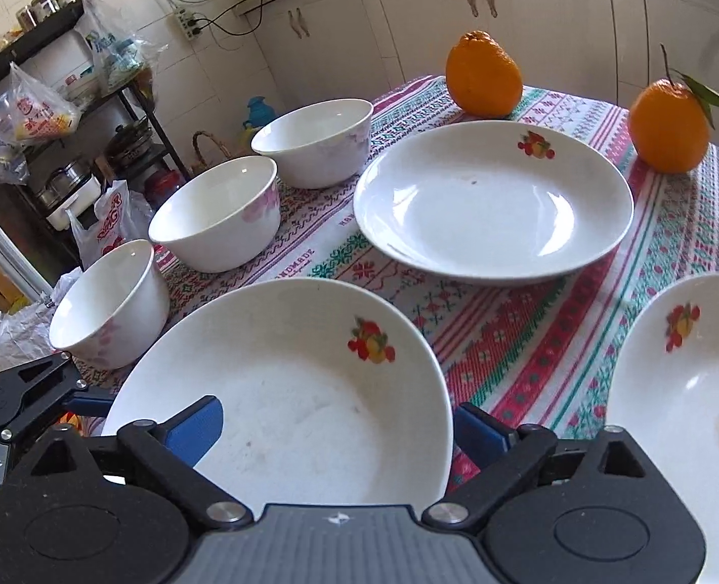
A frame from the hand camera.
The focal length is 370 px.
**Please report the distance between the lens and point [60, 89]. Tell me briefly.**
Roughly 38.8 in.

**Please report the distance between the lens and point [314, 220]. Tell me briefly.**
Roughly 11.7 in.

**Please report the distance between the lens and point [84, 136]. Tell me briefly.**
Roughly 47.5 in.

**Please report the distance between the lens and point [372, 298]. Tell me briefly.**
Roughly 7.1 in.

